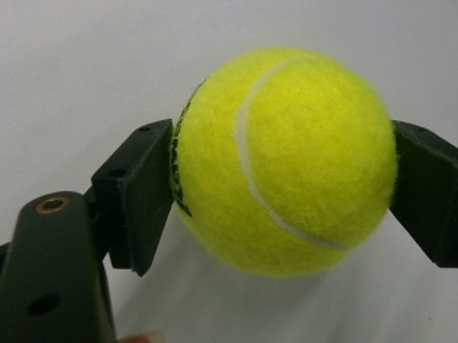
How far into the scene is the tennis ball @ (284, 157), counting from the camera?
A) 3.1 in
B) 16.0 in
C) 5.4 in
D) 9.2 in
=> A
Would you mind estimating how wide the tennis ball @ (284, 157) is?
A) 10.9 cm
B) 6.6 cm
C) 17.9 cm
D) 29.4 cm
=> B
